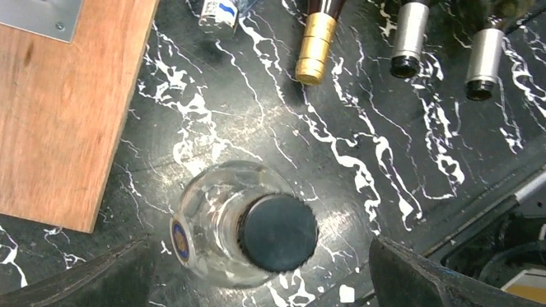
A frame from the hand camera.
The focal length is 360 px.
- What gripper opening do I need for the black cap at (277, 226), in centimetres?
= 2.7
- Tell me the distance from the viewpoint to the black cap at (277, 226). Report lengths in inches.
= 4.7
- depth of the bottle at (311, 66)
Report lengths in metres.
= 0.343
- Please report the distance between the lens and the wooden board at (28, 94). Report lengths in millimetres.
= 328
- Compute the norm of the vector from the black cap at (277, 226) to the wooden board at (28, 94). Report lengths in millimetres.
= 327
